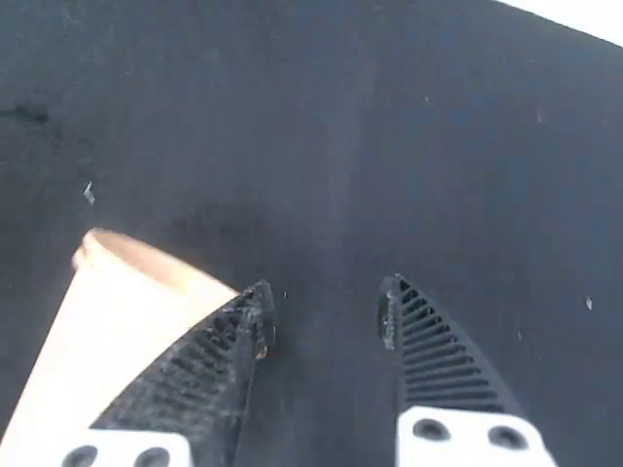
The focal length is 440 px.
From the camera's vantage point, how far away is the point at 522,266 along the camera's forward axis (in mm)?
234

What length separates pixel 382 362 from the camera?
21.4 cm

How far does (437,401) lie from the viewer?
86 millimetres

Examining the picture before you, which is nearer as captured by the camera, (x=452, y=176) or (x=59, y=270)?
(x=59, y=270)

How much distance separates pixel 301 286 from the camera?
0.685 feet

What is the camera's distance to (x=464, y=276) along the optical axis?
0.226 m

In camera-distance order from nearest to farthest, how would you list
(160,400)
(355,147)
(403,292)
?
(160,400), (403,292), (355,147)

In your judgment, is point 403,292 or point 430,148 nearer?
point 403,292

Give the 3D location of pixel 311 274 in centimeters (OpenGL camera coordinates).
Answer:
(0.3, -2.3, -21.0)

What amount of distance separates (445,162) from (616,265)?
11.6 cm

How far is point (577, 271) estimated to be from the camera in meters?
0.241

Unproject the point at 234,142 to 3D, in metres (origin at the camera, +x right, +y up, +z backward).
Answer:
(-0.034, 0.040, -0.208)

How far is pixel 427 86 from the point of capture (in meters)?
0.232

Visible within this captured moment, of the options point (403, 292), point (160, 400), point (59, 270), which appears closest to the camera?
point (160, 400)

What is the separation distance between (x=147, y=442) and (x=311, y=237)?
0.468 ft

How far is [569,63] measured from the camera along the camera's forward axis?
10.04 inches

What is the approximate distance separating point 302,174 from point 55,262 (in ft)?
0.376

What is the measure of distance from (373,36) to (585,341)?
7.80 inches

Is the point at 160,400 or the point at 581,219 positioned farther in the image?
the point at 581,219

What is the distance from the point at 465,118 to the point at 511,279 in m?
0.088

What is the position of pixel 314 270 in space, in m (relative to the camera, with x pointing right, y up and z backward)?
(0.004, -0.021, -0.211)

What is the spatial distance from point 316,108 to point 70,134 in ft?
0.368

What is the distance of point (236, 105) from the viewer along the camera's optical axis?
0.690 ft
